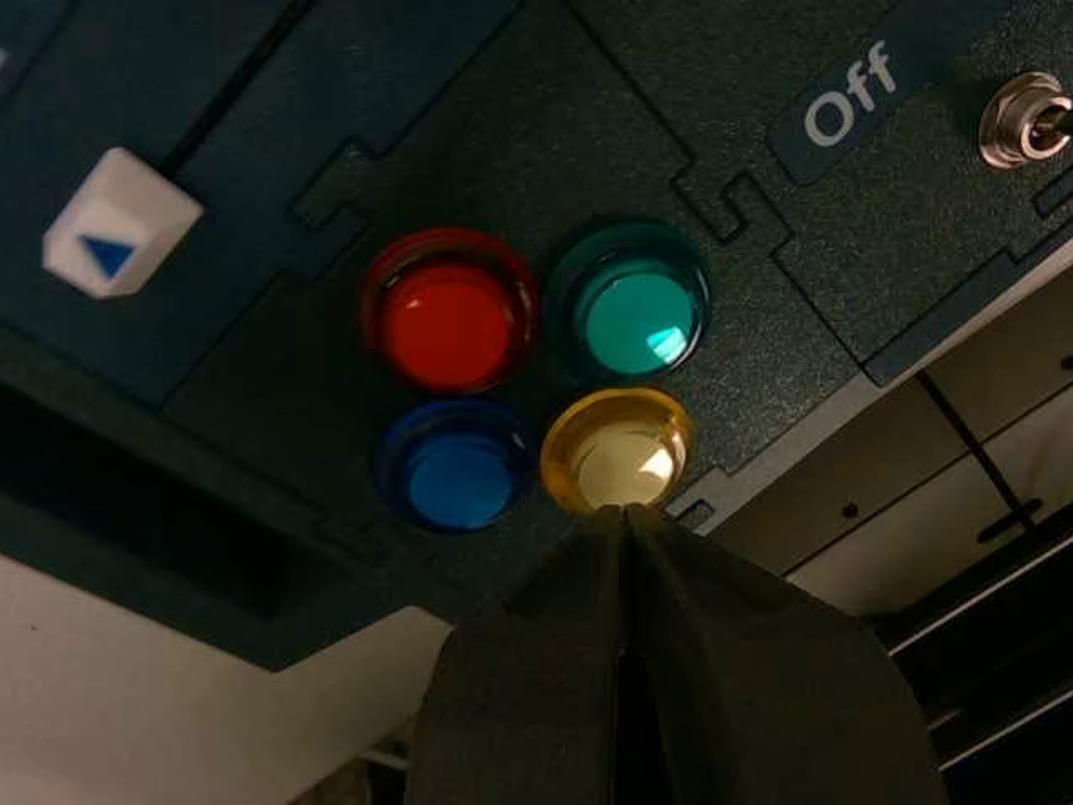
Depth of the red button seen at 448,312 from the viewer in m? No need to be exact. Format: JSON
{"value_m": 0.12}
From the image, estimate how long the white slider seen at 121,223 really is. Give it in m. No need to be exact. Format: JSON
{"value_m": 0.02}
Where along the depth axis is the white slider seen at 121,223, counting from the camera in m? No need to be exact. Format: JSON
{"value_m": 0.10}
